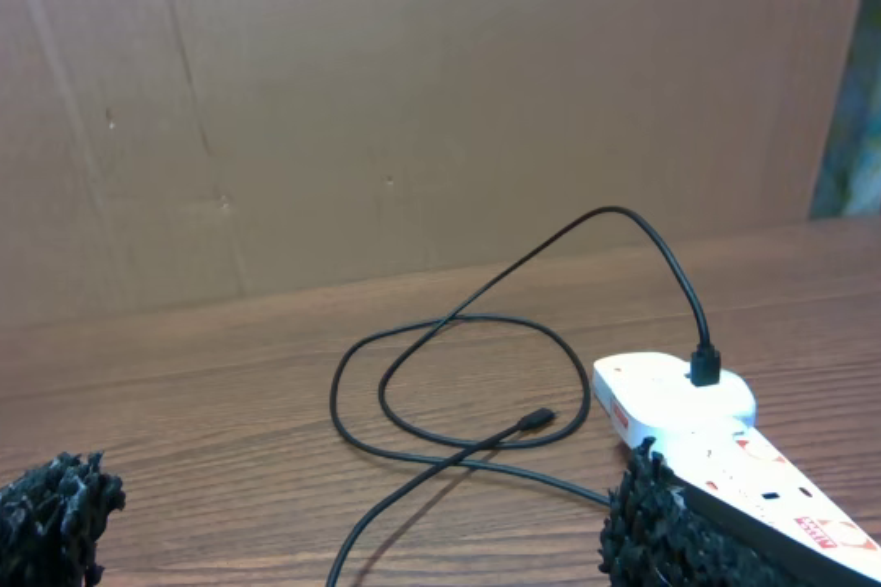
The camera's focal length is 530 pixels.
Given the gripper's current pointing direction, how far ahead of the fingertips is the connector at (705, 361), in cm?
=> 17.0 cm along the approach axis.
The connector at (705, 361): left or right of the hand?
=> Hmm, right.
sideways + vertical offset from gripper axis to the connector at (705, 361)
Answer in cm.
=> Move the gripper 18.3 cm to the right and 8.0 cm down.
